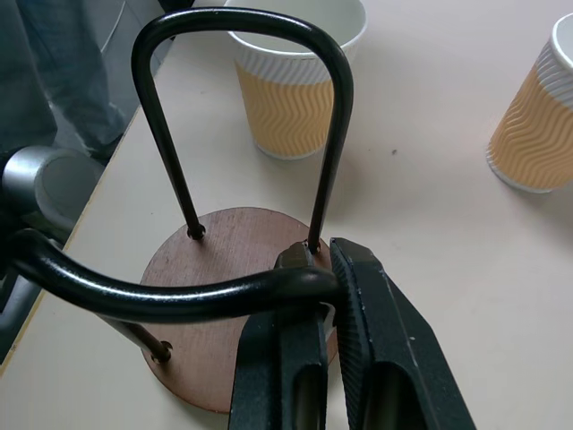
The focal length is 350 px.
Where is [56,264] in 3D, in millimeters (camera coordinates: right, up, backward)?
(-39, -8, -61)

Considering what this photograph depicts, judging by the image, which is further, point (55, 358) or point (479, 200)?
point (479, 200)

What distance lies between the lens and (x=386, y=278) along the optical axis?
76 mm

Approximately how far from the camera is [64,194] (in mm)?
366

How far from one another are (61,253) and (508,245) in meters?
0.23

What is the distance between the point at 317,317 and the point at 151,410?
0.450 feet

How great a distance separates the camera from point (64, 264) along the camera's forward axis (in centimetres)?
6.2

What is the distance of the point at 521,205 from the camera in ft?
0.75

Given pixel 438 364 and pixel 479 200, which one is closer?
pixel 438 364

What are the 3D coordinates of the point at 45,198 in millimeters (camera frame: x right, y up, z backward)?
(-237, 18, -350)

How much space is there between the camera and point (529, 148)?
0.681ft

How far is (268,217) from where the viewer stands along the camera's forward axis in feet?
0.66

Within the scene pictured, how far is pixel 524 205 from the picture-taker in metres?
0.23

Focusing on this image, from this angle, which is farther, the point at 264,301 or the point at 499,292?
the point at 499,292

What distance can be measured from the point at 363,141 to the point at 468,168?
74mm

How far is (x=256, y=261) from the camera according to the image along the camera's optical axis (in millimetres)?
185

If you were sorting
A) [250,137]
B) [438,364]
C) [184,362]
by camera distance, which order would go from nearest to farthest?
[438,364] → [184,362] → [250,137]

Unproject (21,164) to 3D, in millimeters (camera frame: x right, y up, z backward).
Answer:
(-260, 52, -349)

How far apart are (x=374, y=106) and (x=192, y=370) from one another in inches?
8.56

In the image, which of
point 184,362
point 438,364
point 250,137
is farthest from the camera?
point 250,137

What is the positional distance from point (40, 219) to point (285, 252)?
0.36 meters

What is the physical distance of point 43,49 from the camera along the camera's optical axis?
0.78 meters

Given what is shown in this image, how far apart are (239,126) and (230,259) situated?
110mm
